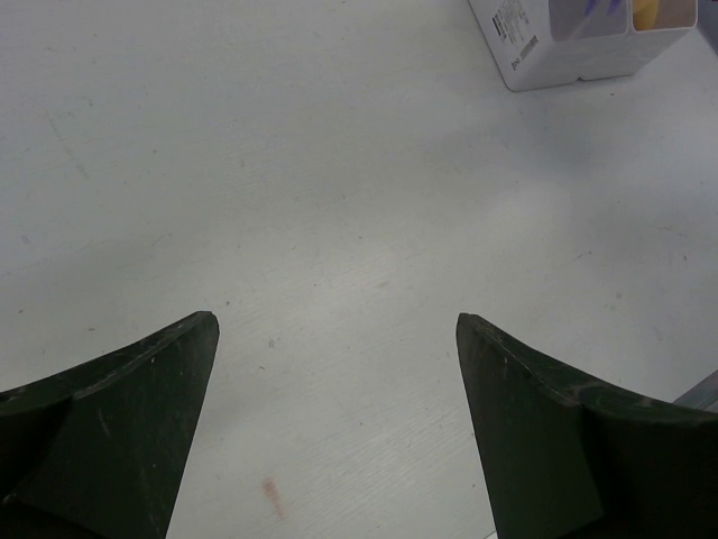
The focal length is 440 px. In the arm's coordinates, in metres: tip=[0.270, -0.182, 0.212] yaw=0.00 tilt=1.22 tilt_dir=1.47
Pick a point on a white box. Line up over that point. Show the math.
White box: at (544, 42)
Where the gripper would land: (279, 377)
Offset right in the picture: about 0.215 m
Offset up in the picture: about 0.294 m
Picture right, in the arm's axes = (cos(yaw), sin(yaw)) = (cos(0.00), sin(0.00)) = (1.000, 0.000)
Picture up, in the arm's axes = (-sin(yaw), cos(yaw)) = (0.000, 1.000)
Move = offset right * picture right + offset up * picture up = 0.215 * (1.000, 0.000) + 0.294 * (0.000, 1.000) = (0.215, 0.294) m
Target = tip + move = (0.270, -0.182) + (0.215, 0.294) = (0.485, 0.112) m
Length of the move = sqrt(0.215^2 + 0.294^2) = 0.364 m
Lined up before moving (within 0.02 m)? 0.364 >= 0.02, so no
